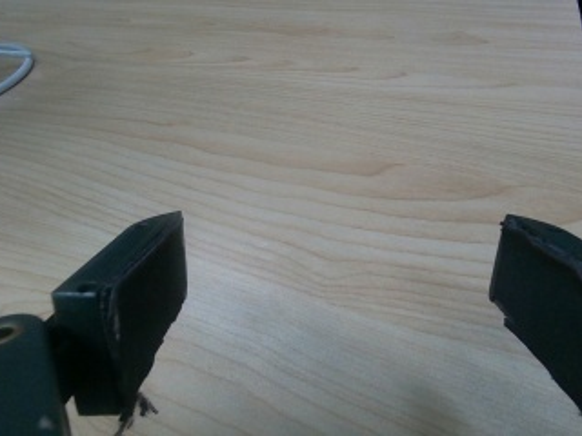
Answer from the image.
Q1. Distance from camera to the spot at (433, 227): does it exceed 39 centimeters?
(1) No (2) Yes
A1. (1)

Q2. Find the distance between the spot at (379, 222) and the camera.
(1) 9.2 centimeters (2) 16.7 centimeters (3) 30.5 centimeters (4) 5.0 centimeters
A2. (2)

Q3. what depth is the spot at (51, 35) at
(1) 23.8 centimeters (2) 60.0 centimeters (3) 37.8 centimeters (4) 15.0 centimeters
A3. (3)

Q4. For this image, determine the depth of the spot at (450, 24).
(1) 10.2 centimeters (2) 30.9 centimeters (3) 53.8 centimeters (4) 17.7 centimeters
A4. (2)

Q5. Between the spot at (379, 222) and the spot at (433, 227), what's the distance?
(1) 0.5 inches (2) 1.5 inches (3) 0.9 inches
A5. (3)

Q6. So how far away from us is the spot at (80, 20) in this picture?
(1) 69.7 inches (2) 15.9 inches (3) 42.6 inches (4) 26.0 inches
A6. (2)

